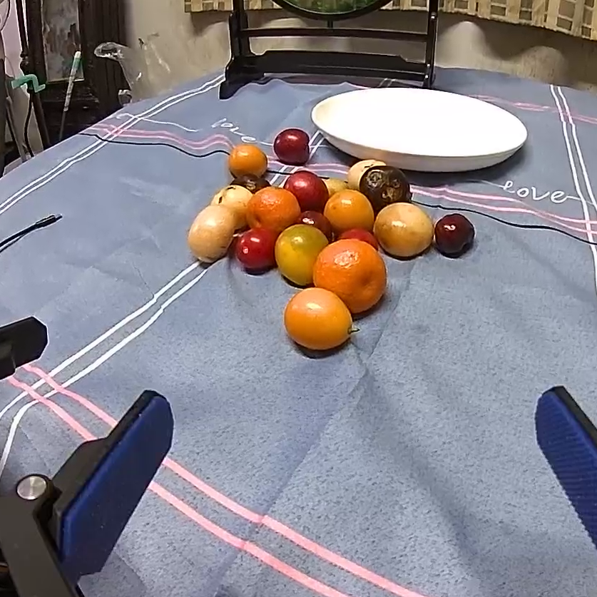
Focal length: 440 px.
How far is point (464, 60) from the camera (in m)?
1.21
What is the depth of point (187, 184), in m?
0.42
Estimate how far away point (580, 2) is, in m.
0.87
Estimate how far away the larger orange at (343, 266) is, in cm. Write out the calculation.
Real span ≈ 4.7 cm
Endpoints: (322, 250), (383, 295)
Span in the image = sqrt((383 - 322)^2 + (295 - 250)^2) = 76 px
Depth = focal length * real span / span in the image = 440 * 4.7 / 76 = 27.2 cm
